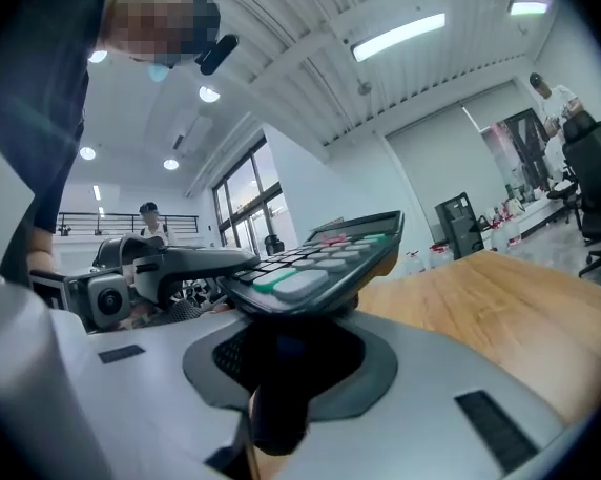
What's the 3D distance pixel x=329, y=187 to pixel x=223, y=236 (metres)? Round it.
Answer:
They're about 4.42 metres apart.
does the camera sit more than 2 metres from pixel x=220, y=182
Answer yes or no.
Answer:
yes
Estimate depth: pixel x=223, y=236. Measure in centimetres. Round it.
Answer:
Roughly 554 centimetres from the viewpoint.
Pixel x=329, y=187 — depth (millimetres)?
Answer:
That's 2914 millimetres.
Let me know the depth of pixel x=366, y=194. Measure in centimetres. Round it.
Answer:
It's 257 centimetres away.
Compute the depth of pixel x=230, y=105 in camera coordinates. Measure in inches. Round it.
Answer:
I'd say 121 inches.
